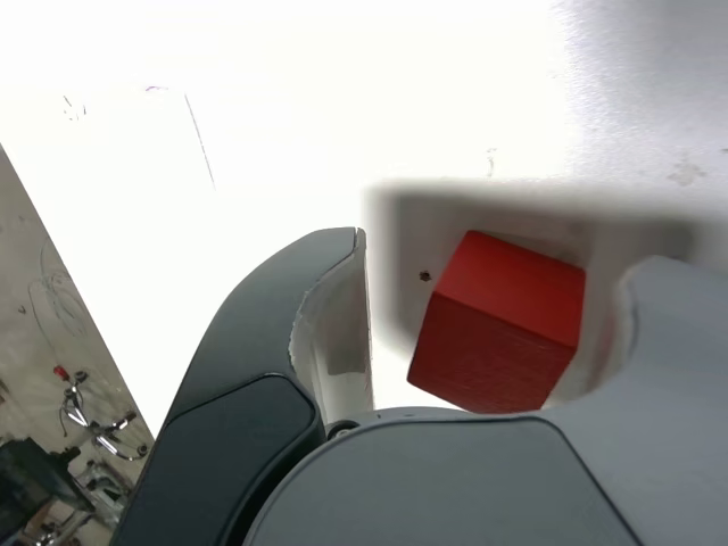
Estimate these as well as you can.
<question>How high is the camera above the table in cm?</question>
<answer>It's 13.9 centimetres up.</answer>
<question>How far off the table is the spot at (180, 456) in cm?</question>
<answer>It's 11.6 centimetres up.</answer>
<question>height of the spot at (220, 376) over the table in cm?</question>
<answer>It's 10.2 centimetres up.</answer>
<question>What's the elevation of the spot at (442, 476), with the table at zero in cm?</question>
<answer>Its height is 10.7 centimetres.</answer>
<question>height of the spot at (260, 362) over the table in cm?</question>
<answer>Its height is 9.7 centimetres.</answer>
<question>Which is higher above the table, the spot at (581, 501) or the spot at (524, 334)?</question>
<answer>The spot at (581, 501) is higher.</answer>
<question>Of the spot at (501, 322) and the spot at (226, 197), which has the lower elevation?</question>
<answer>The spot at (226, 197) is lower.</answer>
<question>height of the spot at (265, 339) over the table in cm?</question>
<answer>It's 9.2 centimetres up.</answer>
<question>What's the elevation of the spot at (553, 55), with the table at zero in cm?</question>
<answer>It's 0.0 centimetres up.</answer>
